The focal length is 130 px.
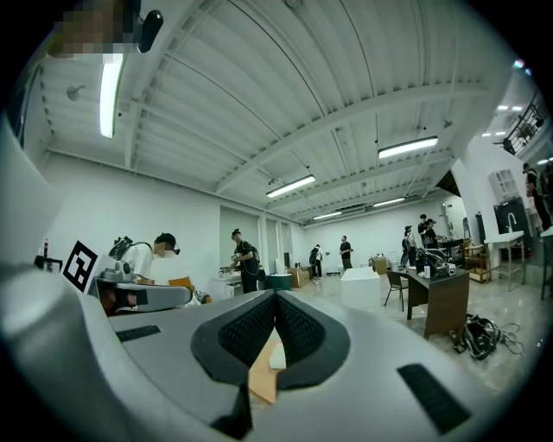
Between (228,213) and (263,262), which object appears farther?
(263,262)

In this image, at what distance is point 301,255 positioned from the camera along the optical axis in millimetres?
5360

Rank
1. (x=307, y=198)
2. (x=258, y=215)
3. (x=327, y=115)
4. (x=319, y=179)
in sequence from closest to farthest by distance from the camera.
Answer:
(x=327, y=115) → (x=319, y=179) → (x=307, y=198) → (x=258, y=215)

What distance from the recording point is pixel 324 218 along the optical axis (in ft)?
17.33

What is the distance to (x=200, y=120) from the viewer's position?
1287mm

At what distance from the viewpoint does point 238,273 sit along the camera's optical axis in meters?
2.94

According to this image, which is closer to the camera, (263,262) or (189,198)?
(189,198)

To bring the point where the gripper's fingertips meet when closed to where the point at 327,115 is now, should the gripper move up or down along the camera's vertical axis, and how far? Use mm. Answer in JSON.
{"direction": "up", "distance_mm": 1538}

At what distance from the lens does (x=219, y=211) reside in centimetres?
315.3

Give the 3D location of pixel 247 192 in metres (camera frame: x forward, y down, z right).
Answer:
(3.428, -0.948, -0.791)

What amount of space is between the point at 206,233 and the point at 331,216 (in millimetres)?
4510

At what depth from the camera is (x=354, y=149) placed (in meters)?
2.04

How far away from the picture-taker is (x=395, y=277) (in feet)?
5.44

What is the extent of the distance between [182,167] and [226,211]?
157.5 cm

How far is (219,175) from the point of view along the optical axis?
2.57 meters

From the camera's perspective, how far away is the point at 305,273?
4640 mm

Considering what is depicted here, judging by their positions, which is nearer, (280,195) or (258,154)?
(258,154)

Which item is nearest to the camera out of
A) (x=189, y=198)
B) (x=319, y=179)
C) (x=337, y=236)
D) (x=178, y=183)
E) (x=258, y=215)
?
(x=178, y=183)

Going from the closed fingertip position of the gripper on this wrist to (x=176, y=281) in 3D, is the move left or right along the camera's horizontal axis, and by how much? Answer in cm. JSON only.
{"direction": "left", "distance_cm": 180.5}

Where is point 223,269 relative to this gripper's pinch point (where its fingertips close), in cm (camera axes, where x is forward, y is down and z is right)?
(283.8, 97.3, -127.7)

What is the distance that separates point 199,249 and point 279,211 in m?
3.08

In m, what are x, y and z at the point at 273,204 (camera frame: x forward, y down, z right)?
(4.207, -0.745, -0.109)

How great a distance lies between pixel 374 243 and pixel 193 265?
225.54 inches

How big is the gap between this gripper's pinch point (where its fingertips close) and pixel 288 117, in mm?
2030

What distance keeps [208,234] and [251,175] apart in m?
1.64

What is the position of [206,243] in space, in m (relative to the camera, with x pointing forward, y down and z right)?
(2.708, 0.373, -1.554)

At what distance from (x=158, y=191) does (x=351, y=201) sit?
5539 millimetres
